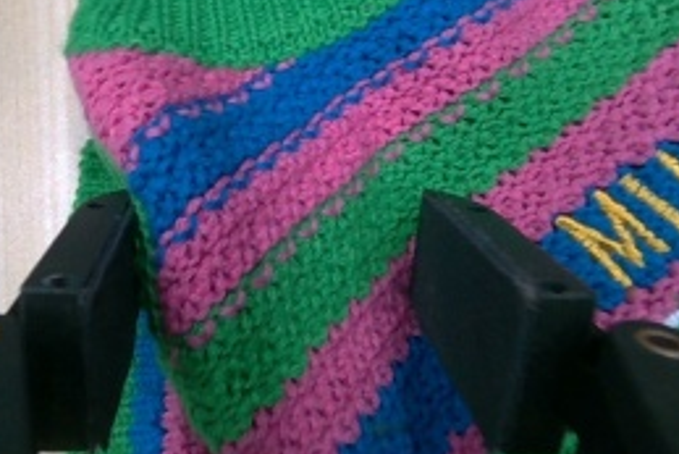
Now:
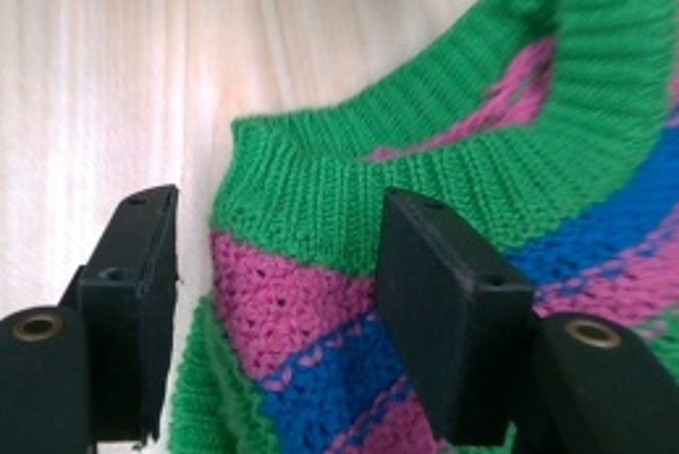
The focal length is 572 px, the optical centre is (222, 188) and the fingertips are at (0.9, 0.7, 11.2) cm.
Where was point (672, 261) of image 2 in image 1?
[506, 25]
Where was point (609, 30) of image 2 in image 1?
out of view
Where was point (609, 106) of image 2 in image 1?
out of view
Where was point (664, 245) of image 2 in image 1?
[500, 12]
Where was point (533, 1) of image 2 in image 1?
out of view
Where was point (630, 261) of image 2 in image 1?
[465, 27]
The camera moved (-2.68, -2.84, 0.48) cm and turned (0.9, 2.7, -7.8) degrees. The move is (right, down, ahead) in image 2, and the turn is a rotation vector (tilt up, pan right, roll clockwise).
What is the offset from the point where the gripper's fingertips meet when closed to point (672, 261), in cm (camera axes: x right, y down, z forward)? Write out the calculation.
Match in image 1: (506, 25)
Lens distortion: small
Without the rotation = (506, 25) rotated by (-0.9, -2.7, 7.8) degrees = (490, 75)
Shift in y = 75 - 261 = -186 px
Pixels from centre = 75 - 188 = -113 px
Depth = (focal length * move down - pixels from centre * move ahead) / shift = (572 * (-2.84) - (-113) * 0.48) / (-186) = (-1624.48 - (-54.24)) / (-186) = -1570.24 / (-186) = 8.4 cm
Right of the camera = (x - centre x) * depth / focal length = (672 - 222) * 8.4 / 572 = 6.6 cm
Down from the camera = (y - centre y) * depth / focal length = (261 - 188) * 8.4 / 572 = 1.1 cm
Offset = (right, down, depth) - fingertips = (6.6, 1.1, 8.4) - (0.9, 0.7, 11.2) = (5.7, 0.4, -2.8) cm
Would closing now pinch that exact spot? no
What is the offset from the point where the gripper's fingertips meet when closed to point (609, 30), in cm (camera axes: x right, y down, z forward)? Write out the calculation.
Match in image 1: out of view, so can't triangulate
Depth by eye ~ 11.1 cm
Right of the camera = (x - centre x) * depth / focal length = (609 - 222) * 11.1 / 572 = 7.5 cm
Down from the camera = (y - centre y) * depth / focal length = (30 - 188) * 11.1 / 572 = -3.1 cm
Offset = (right, down, depth) - fingertips = (7.5, -3.1, 11.1) - (0.9, 0.7, 11.2) = (6.6, -3.8, -0.1) cm
Would closing now pinch that exact spot? no
